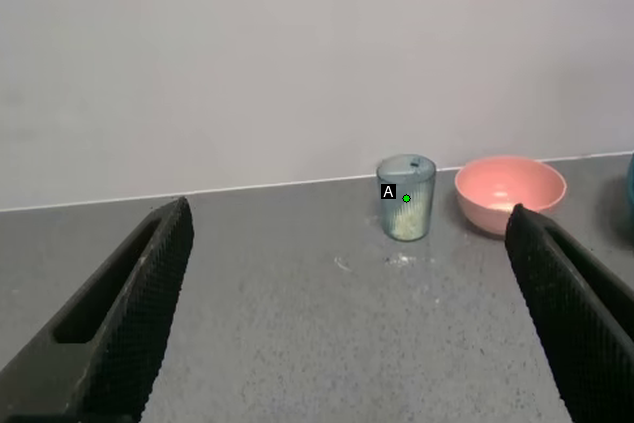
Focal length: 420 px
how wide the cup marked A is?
Close to 7.4 cm.
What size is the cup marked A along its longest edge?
Somewhere around 13.1 cm.
